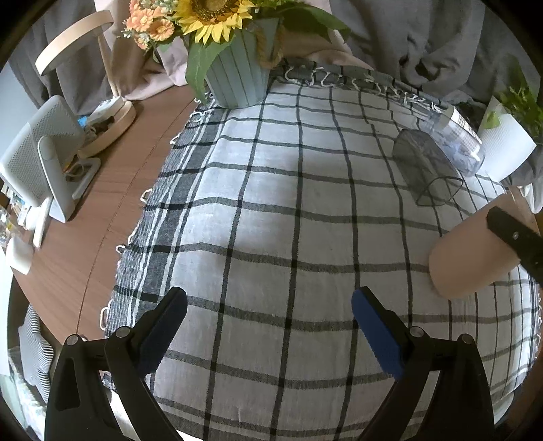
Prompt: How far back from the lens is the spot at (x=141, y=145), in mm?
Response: 296

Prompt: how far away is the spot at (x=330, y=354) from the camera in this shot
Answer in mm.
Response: 148

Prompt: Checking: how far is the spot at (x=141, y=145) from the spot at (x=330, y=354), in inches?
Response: 15.9

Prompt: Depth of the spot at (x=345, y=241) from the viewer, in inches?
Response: 7.6

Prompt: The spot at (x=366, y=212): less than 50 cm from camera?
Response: yes

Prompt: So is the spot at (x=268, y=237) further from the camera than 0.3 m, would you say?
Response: no

